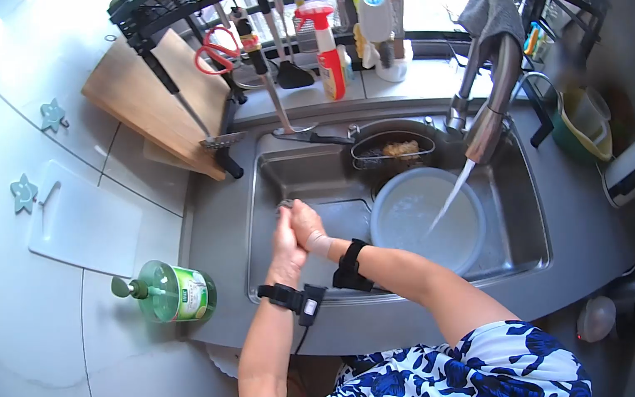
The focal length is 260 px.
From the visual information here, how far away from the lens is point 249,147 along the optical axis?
2.200ft

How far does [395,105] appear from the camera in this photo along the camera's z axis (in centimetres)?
62.3

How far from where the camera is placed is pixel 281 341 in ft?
1.165

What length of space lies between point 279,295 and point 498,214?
2.335 feet

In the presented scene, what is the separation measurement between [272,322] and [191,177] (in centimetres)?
47.1

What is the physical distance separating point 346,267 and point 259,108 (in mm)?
524

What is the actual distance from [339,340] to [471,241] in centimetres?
41.3

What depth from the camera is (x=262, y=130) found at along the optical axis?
2.283 feet

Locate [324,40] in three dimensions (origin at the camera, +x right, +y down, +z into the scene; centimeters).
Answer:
(1.5, -34.7, 48.8)

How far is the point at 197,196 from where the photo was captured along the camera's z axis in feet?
2.094

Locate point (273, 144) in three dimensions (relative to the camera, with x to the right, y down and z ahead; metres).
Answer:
(-0.125, -0.151, 0.703)

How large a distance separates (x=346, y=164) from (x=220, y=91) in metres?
0.413

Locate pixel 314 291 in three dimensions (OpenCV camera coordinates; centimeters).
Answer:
(-0.5, 15.7, 41.2)

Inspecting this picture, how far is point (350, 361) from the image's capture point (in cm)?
44.9

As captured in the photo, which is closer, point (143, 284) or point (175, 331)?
point (143, 284)

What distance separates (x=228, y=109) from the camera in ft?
2.008

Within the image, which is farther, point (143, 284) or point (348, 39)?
point (348, 39)

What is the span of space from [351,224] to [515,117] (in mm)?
603

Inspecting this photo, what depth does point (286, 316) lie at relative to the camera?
1.255 feet

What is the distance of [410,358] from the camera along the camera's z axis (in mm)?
279
